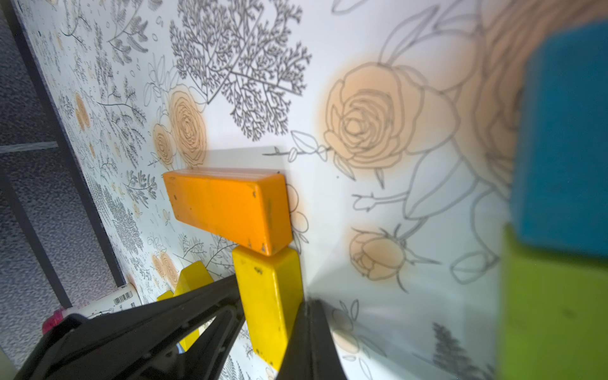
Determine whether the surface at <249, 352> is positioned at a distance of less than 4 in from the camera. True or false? False.
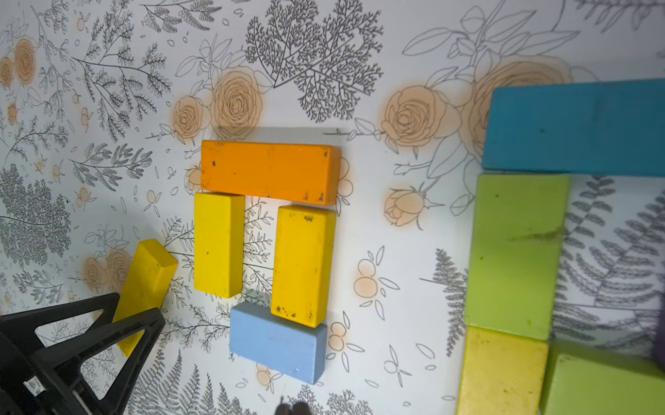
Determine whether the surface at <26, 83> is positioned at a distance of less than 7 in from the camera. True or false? False.
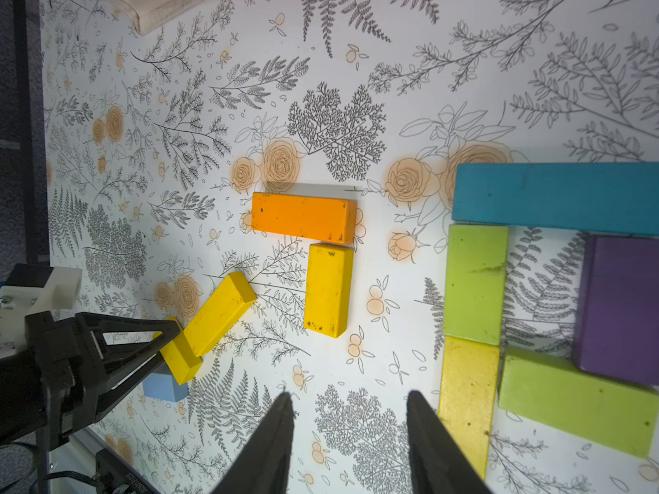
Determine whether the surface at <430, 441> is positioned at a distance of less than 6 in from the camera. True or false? True.
